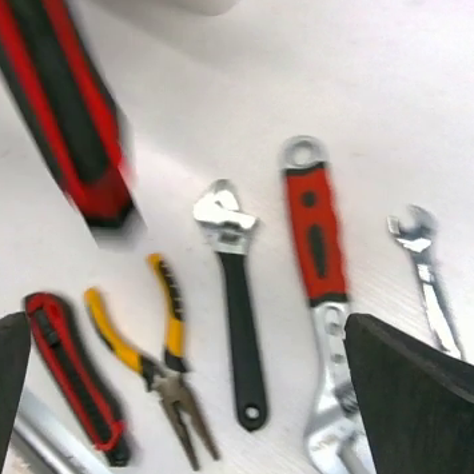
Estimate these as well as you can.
Need the left-right offset of the silver wrench at pixel x=418, y=237 wrt the fingertips. (Unit: centimeters) Roughly is fine. right: 16 cm
Should the end effector go left or right so it's aligned with the red-and-black utility knife at pixel x=95, y=406? left
Is the handle at pixel x=249, y=390 inside 10 cm of the manipulator's finger tips? Yes or no? no
Tell me the sideways distance I'd have to cover to line up with the red-handled adjustable wrench at pixel x=335, y=437. (Unit: centimeters) Roughly is fine. right: 10 cm
how far ahead along the gripper direction is the red-and-black utility knife at pixel x=95, y=406
(Unit: centimeters) Roughly is fine. 9 cm
